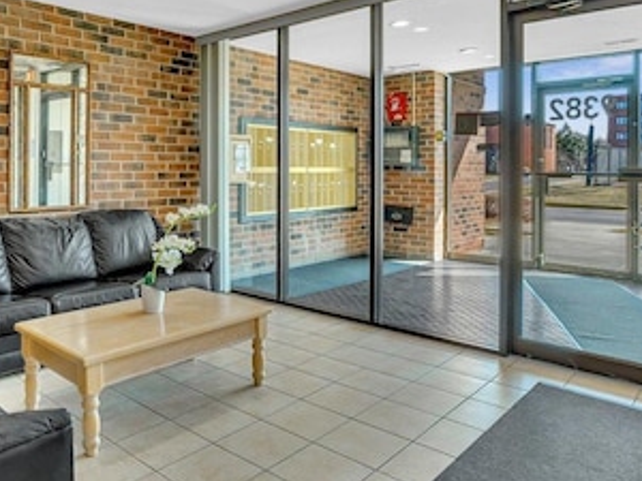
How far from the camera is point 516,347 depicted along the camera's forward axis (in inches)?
155

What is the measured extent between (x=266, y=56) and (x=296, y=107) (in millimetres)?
639

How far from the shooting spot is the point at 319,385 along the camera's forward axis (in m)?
3.35

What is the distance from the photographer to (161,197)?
5154 millimetres

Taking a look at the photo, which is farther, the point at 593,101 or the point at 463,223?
the point at 463,223

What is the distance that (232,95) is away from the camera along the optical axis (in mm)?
5445

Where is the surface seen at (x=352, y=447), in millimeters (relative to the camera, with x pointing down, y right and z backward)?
(889, 107, -2681)

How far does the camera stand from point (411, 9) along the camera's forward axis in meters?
4.43

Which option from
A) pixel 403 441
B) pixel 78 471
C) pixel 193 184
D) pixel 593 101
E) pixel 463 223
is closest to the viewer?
pixel 78 471

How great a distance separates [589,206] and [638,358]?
0.91m

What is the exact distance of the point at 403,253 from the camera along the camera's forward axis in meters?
7.34

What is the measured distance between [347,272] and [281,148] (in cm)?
197

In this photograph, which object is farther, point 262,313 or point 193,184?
point 193,184

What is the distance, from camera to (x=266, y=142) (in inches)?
231

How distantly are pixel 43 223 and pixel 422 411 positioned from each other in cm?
279

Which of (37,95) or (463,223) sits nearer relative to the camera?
(37,95)

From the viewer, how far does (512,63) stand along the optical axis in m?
3.65

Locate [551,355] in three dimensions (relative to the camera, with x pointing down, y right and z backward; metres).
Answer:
(0.67, 1.34, -3.82)

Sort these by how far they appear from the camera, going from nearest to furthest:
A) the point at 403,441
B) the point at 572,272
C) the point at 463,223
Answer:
the point at 403,441, the point at 572,272, the point at 463,223

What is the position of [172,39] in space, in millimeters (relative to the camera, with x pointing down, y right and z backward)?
(-1894, -1409, -5051)

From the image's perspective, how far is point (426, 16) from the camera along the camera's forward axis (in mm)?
4610

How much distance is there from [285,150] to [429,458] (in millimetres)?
2939

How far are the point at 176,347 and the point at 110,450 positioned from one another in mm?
524
